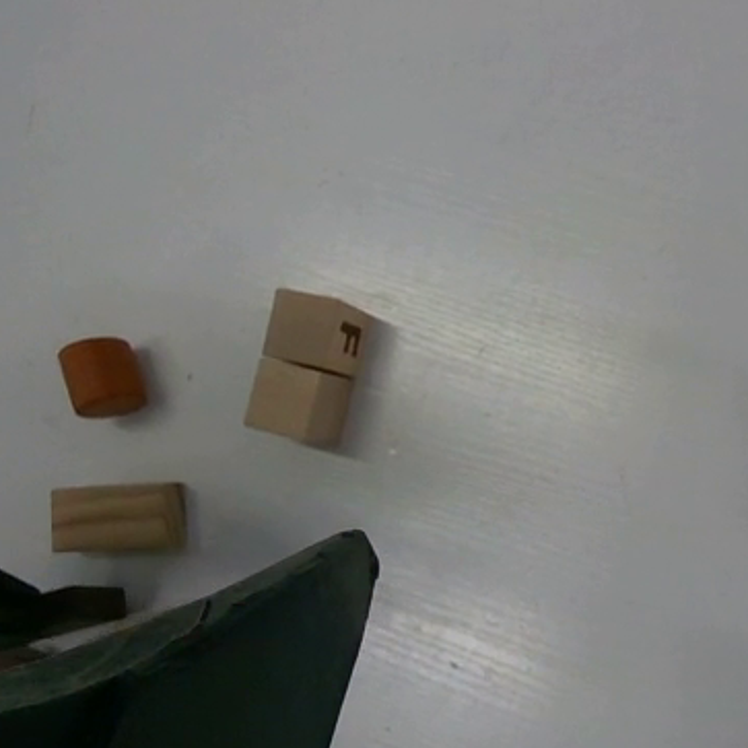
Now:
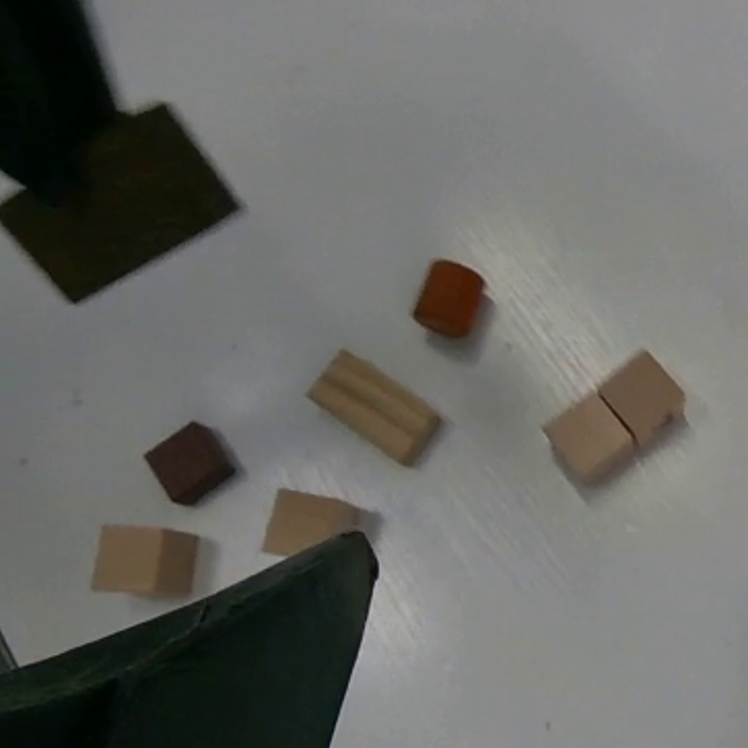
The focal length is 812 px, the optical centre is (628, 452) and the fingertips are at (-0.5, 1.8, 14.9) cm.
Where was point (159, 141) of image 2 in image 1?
out of view
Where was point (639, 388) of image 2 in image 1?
[300, 325]
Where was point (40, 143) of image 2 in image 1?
out of view
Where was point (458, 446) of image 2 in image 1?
[207, 498]
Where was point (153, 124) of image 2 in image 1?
out of view
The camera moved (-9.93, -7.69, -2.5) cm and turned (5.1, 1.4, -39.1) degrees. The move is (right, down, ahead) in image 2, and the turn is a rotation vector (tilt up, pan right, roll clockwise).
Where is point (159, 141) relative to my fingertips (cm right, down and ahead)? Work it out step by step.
In image 1: out of view, so can't triangulate
Depth ≈ 18.8 cm
Right of the camera ≈ -11.0 cm
Down from the camera ≈ -7.3 cm
Offset = (right, down, depth) - fingertips = (-11.0, -7.3, 18.8) - (-0.5, 1.8, 14.9) = (-10.5, -9.1, 3.9) cm
Between the fingers? no
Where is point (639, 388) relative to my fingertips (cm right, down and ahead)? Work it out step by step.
In image 1: (300, 325)
Lens distortion: small
With the camera's turn undone = (300, 325) rotated by (-5.1, -1.4, 39.1) degrees = (414, 210)
Shift in x = 414 - 639 = -225 px
Pixels from centre = 414 - 628 = -214 px
Depth = (focal length × move right - pixels from centre × move ahead) / shift = (812 × (-9.93) - (-214) × (-2.5)) / (-225) = (-8063.16 - 535) / (-225) = -8598.16 / (-225) = 38.2 cm
Right of the camera = (x - centre x) × depth / focal length = (639 - 628) × 38.2 / 812 = 0.5 cm
Down from the camera = (y - centre y) × depth / focal length = (388 - 452) × 38.2 / 812 = -3.0 cm
Offset = (right, down, depth) - fingertips = (0.5, -3.0, 38.2) - (-0.5, 1.8, 14.9) = (1.0, -4.8, 23.3) cm
Between the fingers? no
